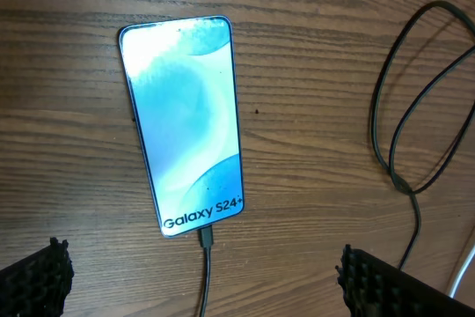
How far must the end effector travel sideways and vertically to aim directly at the phone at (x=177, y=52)?
left by 0.020 m, then up by 0.053 m

Estimate how much forward motion is left before the fingertips come level with the phone.
0.127 m

